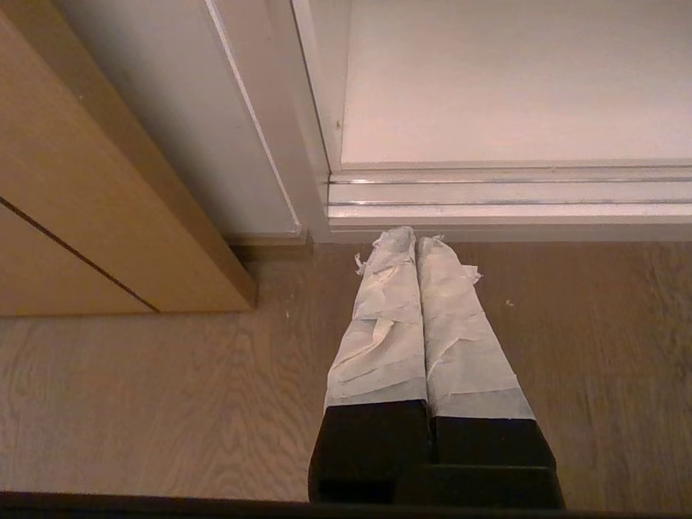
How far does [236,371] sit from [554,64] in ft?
2.535

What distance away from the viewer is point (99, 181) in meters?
0.440

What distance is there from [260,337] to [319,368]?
11.0 centimetres

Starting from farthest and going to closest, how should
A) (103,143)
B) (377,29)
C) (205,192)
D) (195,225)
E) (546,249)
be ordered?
(377,29)
(546,249)
(205,192)
(195,225)
(103,143)

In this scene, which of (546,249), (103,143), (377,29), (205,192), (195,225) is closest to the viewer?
(103,143)

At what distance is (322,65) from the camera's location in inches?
24.45

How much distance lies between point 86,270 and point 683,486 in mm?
844

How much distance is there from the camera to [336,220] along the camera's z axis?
767 mm

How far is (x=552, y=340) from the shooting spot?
2.316ft

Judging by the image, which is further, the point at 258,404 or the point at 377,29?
the point at 377,29

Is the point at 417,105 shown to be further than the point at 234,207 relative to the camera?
Yes

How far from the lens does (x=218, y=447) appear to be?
0.691 meters

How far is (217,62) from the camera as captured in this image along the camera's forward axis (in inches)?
18.04

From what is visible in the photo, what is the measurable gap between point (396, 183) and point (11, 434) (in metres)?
0.718

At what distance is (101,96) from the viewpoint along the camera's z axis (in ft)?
1.242

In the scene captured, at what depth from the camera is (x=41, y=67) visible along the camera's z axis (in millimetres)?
323

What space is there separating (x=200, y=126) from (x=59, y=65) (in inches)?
8.23

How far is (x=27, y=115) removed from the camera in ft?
1.201

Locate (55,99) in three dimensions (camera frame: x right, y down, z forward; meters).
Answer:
(-0.210, -0.116, 0.350)

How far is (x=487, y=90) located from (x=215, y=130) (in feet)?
1.693

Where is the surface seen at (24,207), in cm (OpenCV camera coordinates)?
(-32.3, -5.2, 48.6)

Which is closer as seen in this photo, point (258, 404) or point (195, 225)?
point (195, 225)

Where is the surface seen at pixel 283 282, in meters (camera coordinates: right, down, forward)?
(-0.104, 0.039, 0.797)
